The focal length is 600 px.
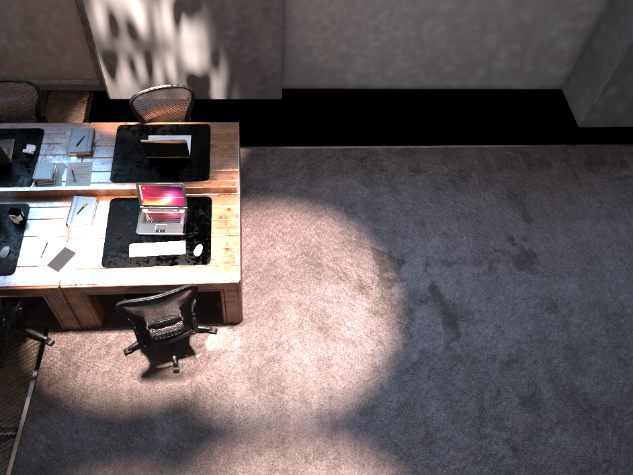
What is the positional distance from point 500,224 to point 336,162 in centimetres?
182

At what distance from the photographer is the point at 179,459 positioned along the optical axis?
4.59 meters

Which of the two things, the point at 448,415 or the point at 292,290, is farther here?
the point at 292,290

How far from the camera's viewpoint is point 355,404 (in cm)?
495

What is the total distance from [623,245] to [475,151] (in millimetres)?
1801

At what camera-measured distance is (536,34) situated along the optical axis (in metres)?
6.67

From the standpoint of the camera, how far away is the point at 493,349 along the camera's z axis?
5.32 meters

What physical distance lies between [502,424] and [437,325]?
39.0 inches

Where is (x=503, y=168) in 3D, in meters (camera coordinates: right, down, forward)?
(2.05, -0.75, 6.55)

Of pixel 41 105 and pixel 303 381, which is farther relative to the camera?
pixel 41 105

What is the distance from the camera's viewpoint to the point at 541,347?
536 centimetres

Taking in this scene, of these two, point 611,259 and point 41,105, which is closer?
point 611,259

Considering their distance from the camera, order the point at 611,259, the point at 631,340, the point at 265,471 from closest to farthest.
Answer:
the point at 265,471, the point at 631,340, the point at 611,259

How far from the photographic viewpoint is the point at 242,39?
6.02 m

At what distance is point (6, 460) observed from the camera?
450 centimetres

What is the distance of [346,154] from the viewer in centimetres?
648

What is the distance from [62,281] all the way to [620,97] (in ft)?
19.9

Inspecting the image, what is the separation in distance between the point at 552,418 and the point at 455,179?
8.52 ft

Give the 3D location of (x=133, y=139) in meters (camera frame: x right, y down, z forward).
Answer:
(-1.66, -0.89, 5.40)

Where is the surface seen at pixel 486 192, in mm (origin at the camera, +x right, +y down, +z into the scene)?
(1800, -478, 6337)

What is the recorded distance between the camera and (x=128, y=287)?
4615 mm

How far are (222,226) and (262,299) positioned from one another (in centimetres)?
85

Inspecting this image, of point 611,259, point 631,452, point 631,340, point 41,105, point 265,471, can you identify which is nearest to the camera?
point 265,471
